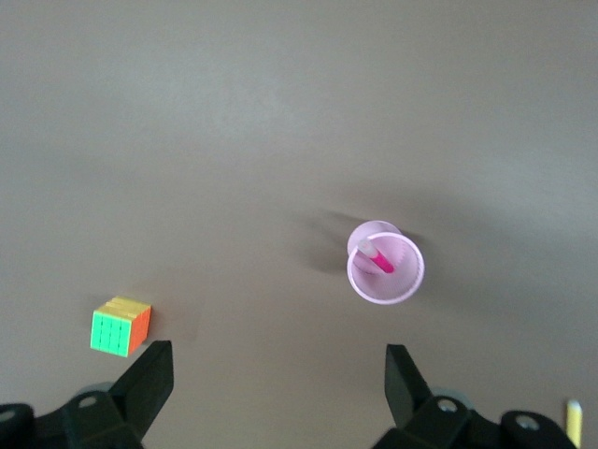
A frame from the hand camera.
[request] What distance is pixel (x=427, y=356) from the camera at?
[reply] 55.3 cm.
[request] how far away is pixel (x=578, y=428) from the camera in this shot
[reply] 54.5 cm.
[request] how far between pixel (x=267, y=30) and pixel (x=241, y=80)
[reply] 7.3 cm.
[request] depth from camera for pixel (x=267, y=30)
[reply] 47.8 cm.
